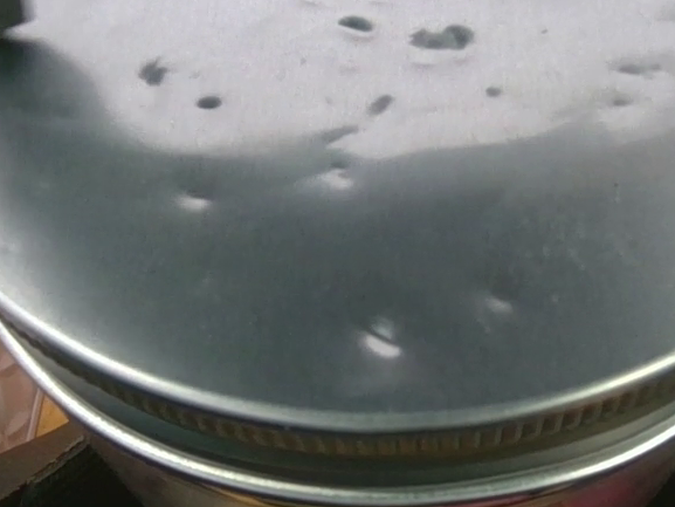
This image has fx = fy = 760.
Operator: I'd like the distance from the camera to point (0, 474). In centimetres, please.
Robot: approximately 9.9 centimetres
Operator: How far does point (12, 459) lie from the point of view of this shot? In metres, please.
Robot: approximately 0.105 metres
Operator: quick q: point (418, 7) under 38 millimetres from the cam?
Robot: nope
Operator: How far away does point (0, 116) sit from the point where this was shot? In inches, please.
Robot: approximately 2.5 inches
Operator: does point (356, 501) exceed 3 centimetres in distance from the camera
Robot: yep
